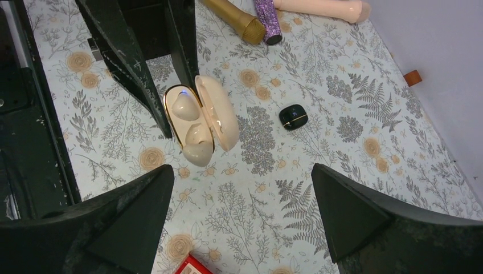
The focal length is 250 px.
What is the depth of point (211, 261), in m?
0.382
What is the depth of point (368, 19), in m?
0.608
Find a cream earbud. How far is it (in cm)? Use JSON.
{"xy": [185, 108], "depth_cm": 15.7}
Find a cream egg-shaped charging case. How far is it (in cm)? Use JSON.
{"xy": [200, 115], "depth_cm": 16.5}
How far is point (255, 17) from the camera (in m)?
0.474
